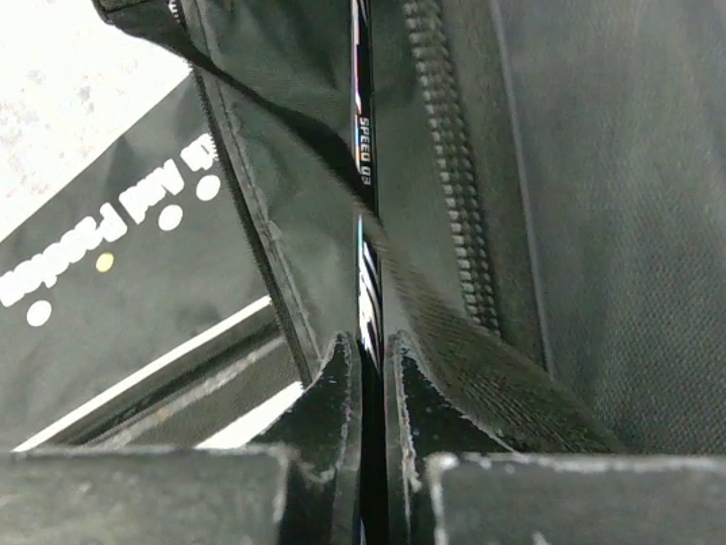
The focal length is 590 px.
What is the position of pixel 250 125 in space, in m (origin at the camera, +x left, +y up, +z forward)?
(0.037, 0.050, 0.198)

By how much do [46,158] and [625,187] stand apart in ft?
1.06

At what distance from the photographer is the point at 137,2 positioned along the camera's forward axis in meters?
0.18

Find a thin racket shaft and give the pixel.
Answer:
[363,126]

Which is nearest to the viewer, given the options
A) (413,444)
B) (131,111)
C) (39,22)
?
(413,444)

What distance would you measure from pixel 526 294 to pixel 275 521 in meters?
0.10

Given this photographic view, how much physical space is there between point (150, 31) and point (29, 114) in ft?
0.71

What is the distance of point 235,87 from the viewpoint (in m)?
0.19

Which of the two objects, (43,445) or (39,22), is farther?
(39,22)

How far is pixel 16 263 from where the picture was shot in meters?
0.30

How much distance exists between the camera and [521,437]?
115mm

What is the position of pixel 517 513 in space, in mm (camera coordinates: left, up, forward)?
(-8, -13, 31)

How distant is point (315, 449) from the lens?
77 mm

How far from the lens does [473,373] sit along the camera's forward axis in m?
0.12

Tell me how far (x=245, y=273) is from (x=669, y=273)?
196 millimetres

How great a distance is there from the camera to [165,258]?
291mm

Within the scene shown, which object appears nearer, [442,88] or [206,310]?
[442,88]

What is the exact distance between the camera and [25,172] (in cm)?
34.0
